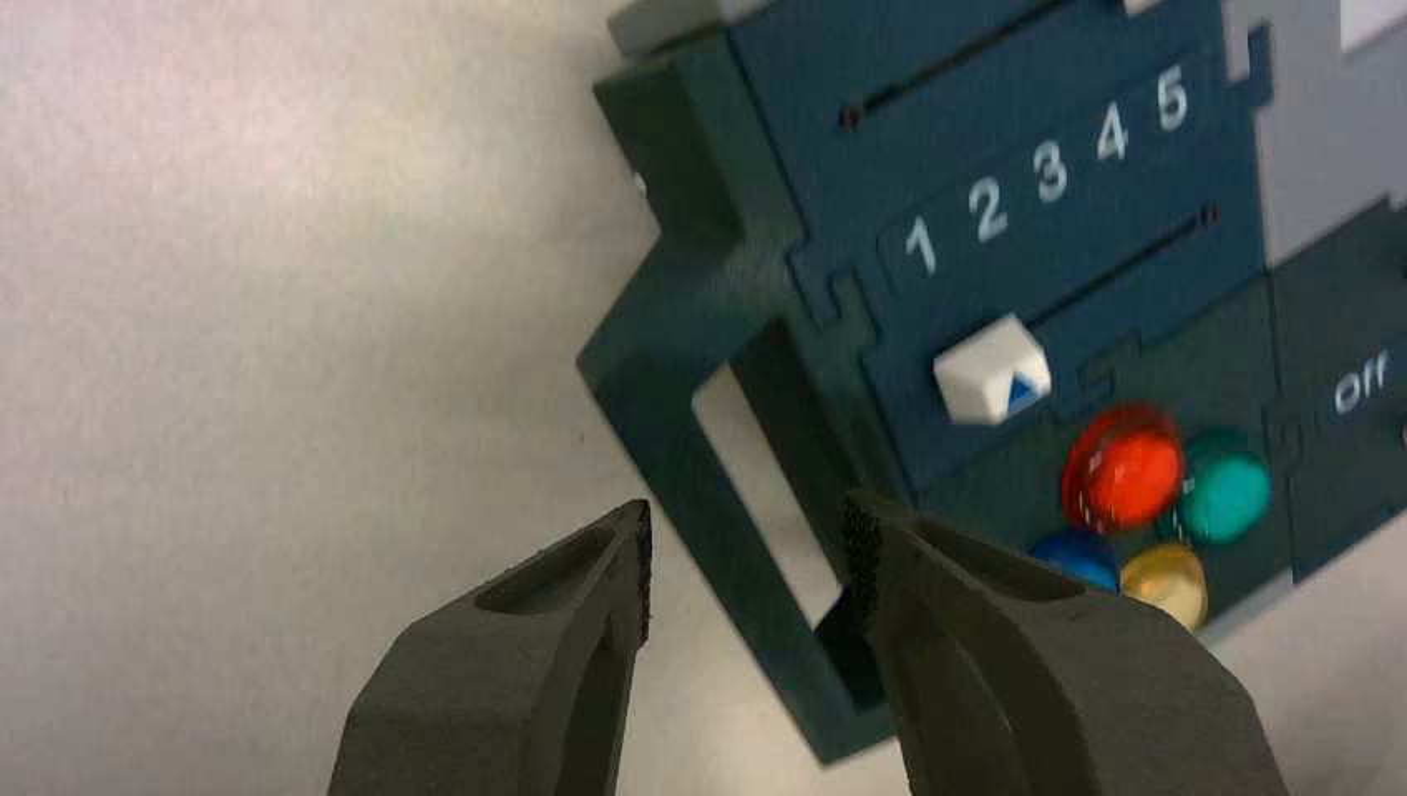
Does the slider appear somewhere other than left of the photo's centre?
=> yes
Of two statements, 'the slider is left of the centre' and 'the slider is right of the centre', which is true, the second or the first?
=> the second
